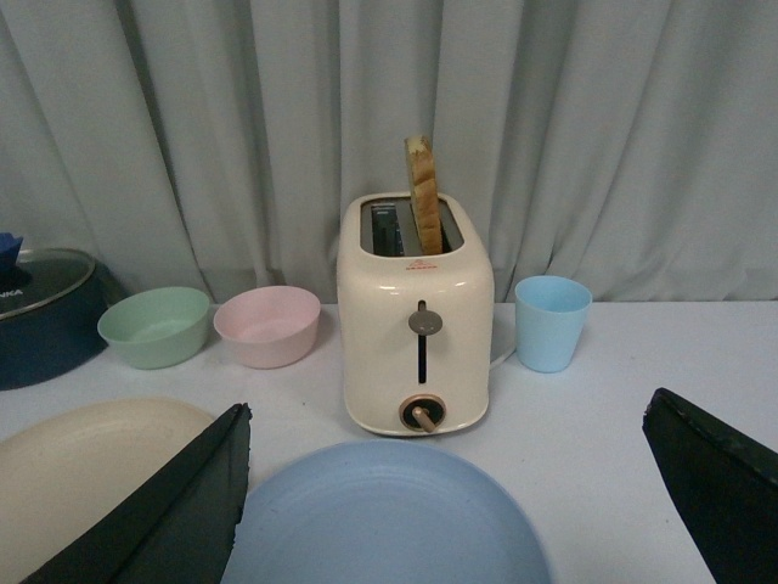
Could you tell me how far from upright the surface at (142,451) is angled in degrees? About 85 deg.
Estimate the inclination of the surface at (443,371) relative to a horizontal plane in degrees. About 89 deg.
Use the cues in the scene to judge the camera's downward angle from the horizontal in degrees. About 30 deg.
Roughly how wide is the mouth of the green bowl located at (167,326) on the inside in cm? About 10.4 centimeters.
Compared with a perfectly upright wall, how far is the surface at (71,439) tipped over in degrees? About 65 deg.
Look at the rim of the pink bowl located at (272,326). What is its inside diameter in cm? About 10.5 centimeters.
